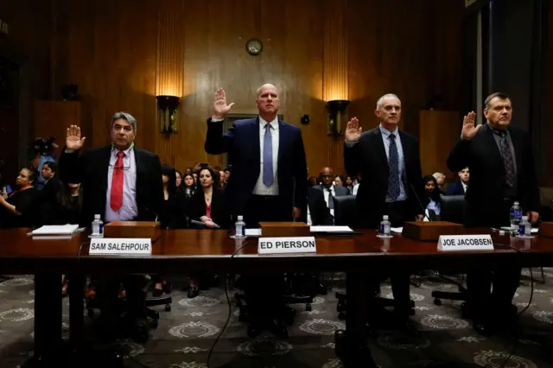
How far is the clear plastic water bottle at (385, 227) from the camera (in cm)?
208.2
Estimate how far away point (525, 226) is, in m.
2.092
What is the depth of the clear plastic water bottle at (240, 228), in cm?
201.6
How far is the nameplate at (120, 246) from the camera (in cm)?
157.9
